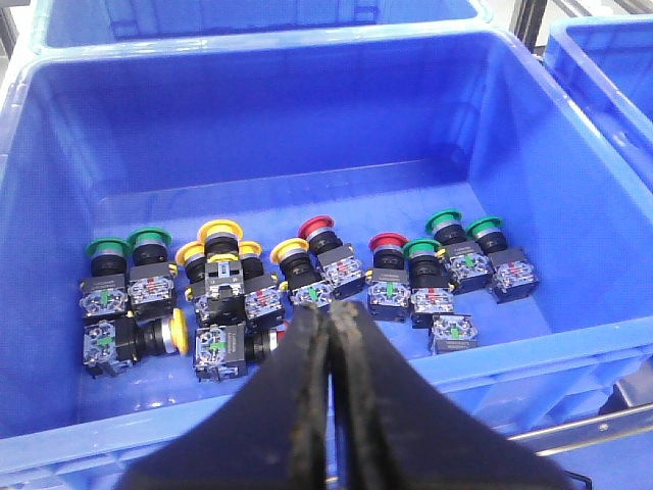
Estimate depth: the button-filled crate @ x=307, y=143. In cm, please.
~52.6 centimetres
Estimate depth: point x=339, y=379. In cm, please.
~10.5 centimetres
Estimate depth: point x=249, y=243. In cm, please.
~45.7 centimetres
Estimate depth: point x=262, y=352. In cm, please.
~40.2 centimetres
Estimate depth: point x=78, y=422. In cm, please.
~37.5 centimetres
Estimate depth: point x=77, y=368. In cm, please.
~39.0 centimetres
